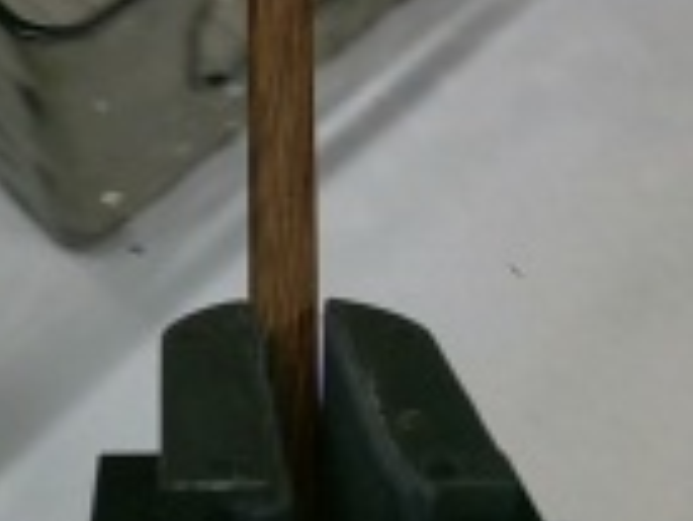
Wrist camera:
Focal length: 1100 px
[request] Let me know the depth of the point at (639, 437). Answer in a sentence.
[reply] The camera sees the point at (639, 437) at a depth of 9.6 inches.
[request] how far between the point at (604, 37) and the chopstick at (280, 93)
Answer in a sentence.
[reply] Measured point to point, the point at (604, 37) and the chopstick at (280, 93) are 8.5 inches apart.
[request] Say the depth of the chopstick at (280, 93). Answer in a sentence.
[reply] The distance between the camera and the chopstick at (280, 93) comes out to 3.8 inches.
[request] Based on this photo, what's the distance between the point at (412, 280) and the point at (488, 245)? Answer in a sentence.
[reply] A straight line from the point at (412, 280) to the point at (488, 245) would be 0.8 inches long.
